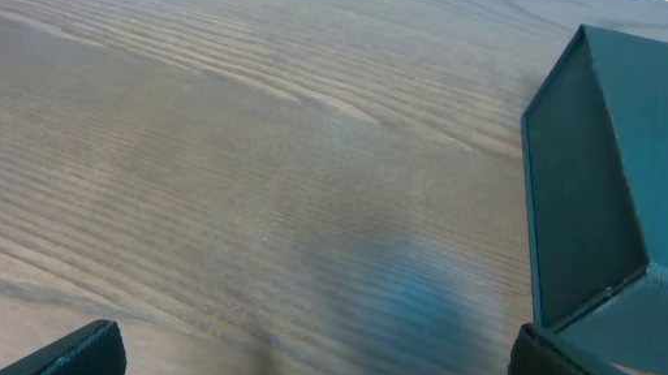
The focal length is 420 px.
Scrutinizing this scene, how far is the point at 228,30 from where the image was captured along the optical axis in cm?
35.8

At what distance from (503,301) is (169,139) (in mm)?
226

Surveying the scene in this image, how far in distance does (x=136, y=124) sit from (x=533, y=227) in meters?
0.267

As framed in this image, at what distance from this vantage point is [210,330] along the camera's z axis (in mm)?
202

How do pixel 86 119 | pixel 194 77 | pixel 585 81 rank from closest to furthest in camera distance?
pixel 585 81 < pixel 86 119 < pixel 194 77

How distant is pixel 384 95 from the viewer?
333mm

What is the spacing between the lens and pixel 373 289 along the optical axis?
0.229 meters

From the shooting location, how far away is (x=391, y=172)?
0.284 m

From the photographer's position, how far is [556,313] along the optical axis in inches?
8.50

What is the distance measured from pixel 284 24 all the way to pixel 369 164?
0.172 metres

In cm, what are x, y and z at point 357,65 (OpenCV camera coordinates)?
(1.9, -10.0, 35.2)

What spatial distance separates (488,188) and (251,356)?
18.7 centimetres

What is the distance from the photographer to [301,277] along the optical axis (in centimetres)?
22.7

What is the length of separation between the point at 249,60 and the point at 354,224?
0.553 feet

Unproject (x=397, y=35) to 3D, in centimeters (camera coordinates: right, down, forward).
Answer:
(5.7, -13.8, 38.9)

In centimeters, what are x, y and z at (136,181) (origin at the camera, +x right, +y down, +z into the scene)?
(-12.0, -0.4, 25.0)

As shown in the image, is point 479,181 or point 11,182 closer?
point 11,182

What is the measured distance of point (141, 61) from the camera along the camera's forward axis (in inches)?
12.53

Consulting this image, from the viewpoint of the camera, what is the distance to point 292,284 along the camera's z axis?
8.82 inches

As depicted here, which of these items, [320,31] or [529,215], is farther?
[320,31]

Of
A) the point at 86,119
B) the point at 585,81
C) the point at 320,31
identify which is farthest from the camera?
the point at 320,31

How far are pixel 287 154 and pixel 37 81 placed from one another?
18.8cm

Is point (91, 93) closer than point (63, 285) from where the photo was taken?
No
